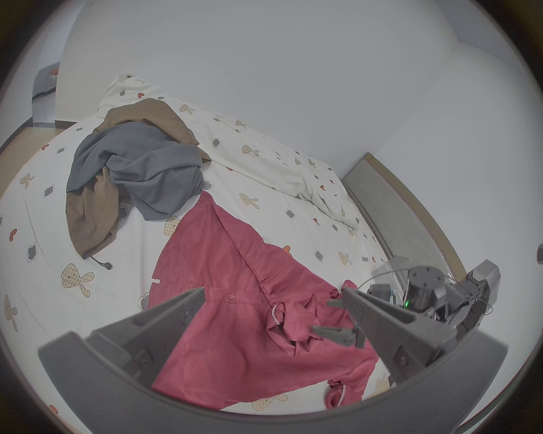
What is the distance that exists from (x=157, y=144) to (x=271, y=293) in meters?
0.430

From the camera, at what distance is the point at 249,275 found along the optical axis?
0.319 meters

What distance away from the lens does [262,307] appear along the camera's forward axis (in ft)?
0.934

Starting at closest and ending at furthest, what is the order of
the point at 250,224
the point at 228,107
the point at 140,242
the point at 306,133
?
the point at 140,242, the point at 250,224, the point at 228,107, the point at 306,133

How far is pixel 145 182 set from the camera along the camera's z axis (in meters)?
0.233

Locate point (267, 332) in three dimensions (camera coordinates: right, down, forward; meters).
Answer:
(-0.007, 0.232, 0.250)

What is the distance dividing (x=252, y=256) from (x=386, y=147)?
166.2cm

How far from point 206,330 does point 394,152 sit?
177.1cm

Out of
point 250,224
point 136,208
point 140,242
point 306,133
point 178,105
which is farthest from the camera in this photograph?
point 306,133

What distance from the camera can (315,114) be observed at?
35.33 inches

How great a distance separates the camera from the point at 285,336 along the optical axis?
0.251 m

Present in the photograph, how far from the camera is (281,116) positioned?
87.4 centimetres

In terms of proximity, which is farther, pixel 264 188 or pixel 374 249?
pixel 374 249

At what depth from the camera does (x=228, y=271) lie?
0.303 m

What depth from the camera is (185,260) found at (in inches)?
10.48

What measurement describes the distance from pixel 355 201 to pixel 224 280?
139.0cm

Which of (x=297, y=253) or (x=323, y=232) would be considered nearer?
(x=297, y=253)

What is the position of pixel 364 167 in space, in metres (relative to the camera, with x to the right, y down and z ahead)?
(0.882, -0.479, 1.207)

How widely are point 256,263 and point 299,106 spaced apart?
3.371 feet

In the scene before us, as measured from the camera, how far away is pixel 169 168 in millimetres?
262

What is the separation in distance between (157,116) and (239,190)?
34.5 cm

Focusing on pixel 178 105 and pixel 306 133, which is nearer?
pixel 178 105

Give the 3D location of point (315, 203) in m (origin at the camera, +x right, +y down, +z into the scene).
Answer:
(0.225, -0.077, 0.722)
